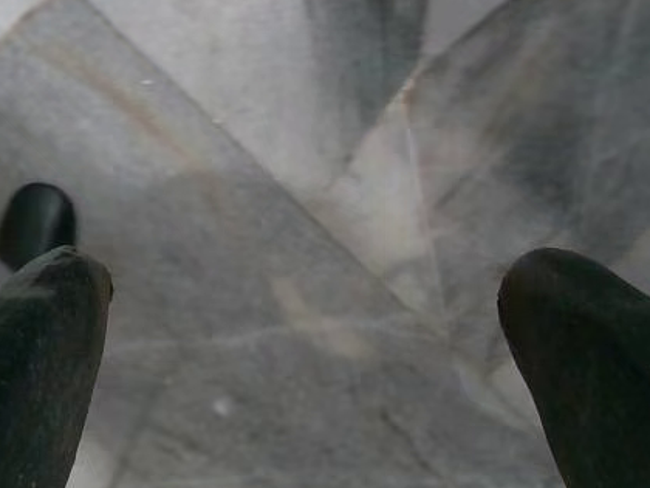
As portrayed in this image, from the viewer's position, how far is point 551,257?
0.099 meters

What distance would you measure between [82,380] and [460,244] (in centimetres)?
64.2

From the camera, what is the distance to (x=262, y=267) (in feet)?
2.101

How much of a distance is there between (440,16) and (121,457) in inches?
22.19

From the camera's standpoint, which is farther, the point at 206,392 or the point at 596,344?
the point at 206,392

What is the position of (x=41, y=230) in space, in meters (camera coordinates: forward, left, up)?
(0.557, 0.262, 0.013)

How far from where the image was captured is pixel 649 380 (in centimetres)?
7.0

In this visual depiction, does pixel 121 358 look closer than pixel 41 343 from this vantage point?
No

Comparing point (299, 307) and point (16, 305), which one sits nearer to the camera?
point (16, 305)

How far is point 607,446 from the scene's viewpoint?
0.254ft

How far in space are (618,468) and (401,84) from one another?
24.48 inches

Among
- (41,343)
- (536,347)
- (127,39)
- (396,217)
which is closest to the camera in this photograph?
(41,343)

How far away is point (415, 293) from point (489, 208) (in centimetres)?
12.5

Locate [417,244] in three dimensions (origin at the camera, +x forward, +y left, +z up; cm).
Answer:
(68.8, -9.7, 0.0)

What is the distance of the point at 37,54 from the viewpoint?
1.838ft

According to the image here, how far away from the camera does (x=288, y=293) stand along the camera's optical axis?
0.652 m

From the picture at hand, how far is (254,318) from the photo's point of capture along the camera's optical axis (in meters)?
0.644

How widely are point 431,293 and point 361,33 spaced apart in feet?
0.934

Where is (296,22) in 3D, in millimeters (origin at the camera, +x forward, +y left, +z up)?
(628, 29, 221)

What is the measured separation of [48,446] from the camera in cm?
7.2

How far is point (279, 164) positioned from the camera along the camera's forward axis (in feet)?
2.084

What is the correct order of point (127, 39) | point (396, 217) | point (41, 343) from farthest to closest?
1. point (396, 217)
2. point (127, 39)
3. point (41, 343)

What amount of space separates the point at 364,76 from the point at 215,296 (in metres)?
0.272
